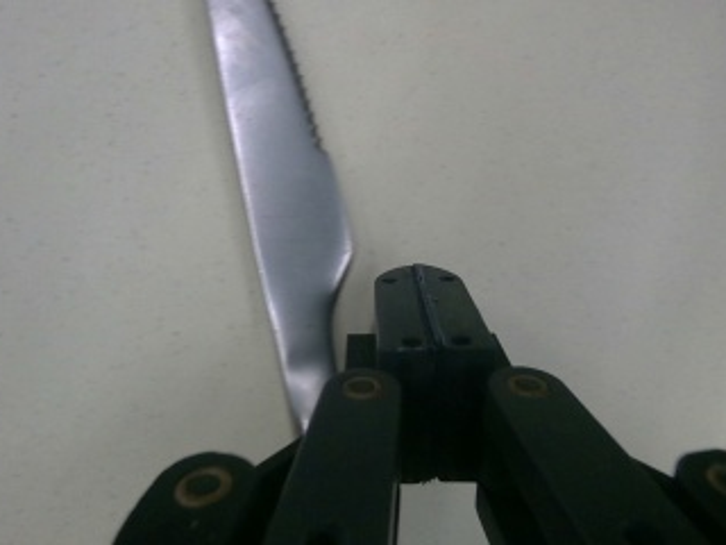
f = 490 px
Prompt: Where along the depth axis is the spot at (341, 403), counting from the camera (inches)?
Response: Looks like 2.6 in.

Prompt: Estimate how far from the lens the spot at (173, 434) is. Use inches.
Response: 4.2 in, roughly.

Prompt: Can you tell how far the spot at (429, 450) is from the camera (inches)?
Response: I'd estimate 3.0 in.

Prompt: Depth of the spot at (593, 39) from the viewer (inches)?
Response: It's roughly 5.6 in from the lens.

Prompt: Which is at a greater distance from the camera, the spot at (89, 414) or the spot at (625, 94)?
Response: It would be the spot at (625, 94).

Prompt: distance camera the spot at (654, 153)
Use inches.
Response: Estimated at 5.5 in.

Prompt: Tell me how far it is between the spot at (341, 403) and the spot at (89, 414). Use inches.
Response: About 2.6 in.

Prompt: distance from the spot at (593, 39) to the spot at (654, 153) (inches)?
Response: They're about 1.5 in apart.

